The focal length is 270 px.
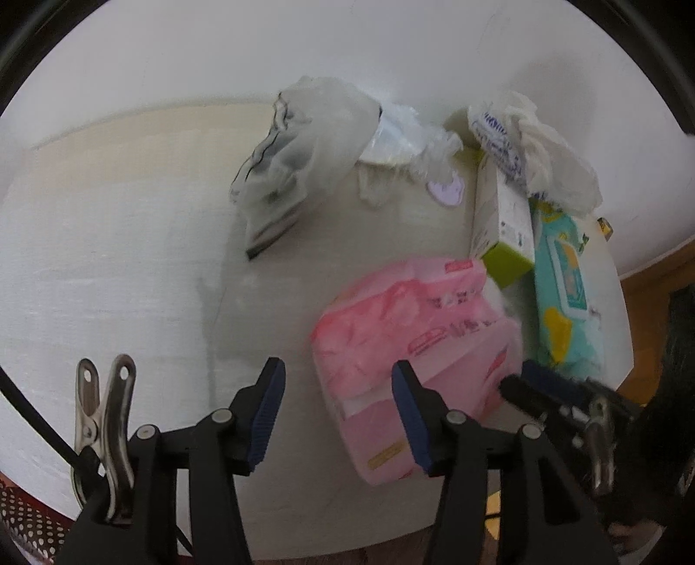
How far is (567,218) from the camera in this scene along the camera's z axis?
0.232m

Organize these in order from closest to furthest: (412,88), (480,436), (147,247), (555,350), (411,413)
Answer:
(480,436), (411,413), (147,247), (555,350), (412,88)

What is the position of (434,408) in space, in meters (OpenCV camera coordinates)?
(0.029, 0.036, 0.078)

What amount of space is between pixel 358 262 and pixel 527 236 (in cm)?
13.8

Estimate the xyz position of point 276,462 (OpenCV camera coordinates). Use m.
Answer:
(-0.039, 0.093, 0.128)

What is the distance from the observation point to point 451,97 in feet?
0.722

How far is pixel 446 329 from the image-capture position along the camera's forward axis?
0.130 m

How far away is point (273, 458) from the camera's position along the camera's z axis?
12.8 cm

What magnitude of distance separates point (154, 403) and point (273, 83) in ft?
0.952

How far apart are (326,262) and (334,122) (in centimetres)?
9.5

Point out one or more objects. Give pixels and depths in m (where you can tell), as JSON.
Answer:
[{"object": "pale table", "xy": [108, 270]}, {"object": "pink pack", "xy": [403, 343], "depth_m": 0.125}]

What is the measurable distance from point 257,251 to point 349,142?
0.092 metres

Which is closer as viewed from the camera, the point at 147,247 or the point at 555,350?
the point at 147,247

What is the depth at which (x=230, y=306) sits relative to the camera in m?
0.149

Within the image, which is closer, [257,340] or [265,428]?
[265,428]

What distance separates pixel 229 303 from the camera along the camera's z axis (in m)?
0.149

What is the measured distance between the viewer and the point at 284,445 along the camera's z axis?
0.434 feet

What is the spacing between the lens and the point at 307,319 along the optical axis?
0.158 m
